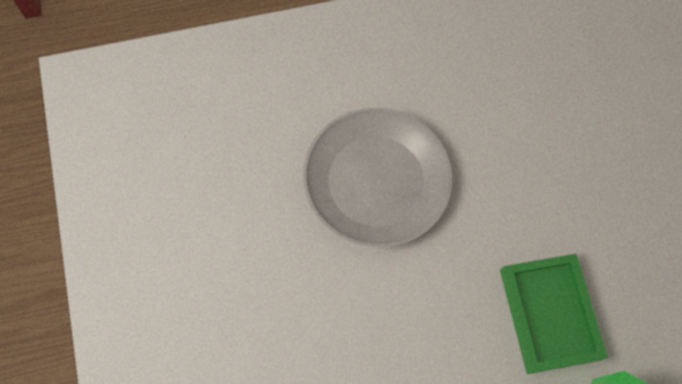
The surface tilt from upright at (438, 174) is 56°.
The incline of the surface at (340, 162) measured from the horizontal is 0°.
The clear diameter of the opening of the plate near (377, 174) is 14cm.
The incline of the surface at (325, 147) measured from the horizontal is 33°.
